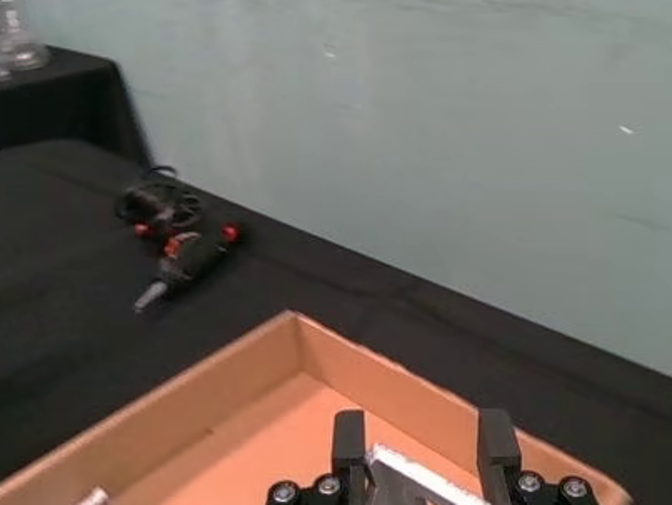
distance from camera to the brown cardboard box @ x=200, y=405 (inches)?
14.0
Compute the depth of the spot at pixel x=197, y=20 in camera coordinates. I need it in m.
1.048
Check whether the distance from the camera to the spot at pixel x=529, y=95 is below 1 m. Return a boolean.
true
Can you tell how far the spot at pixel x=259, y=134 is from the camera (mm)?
1054
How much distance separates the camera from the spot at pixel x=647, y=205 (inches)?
24.5
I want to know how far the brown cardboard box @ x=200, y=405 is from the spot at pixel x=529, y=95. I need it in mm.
481
